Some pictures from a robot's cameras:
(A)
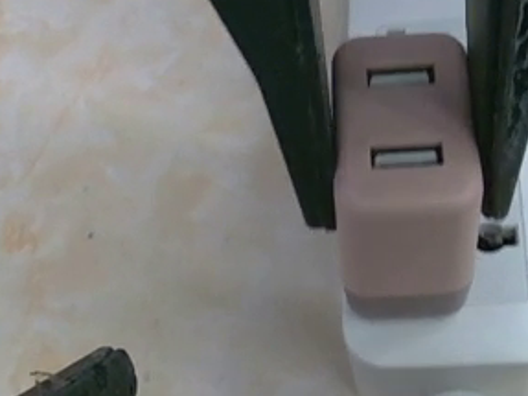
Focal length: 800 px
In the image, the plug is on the right.
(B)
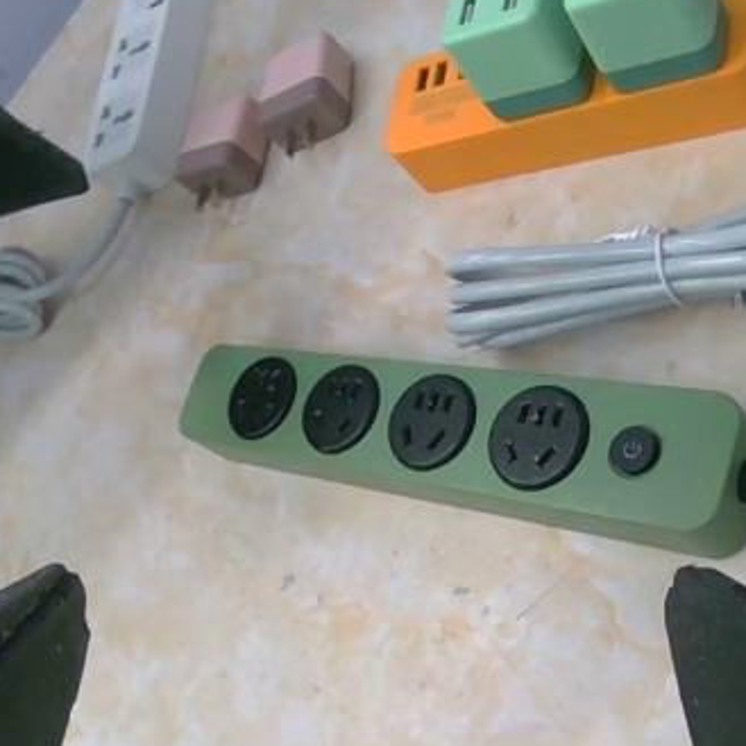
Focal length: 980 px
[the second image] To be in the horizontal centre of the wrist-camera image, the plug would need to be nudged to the left.
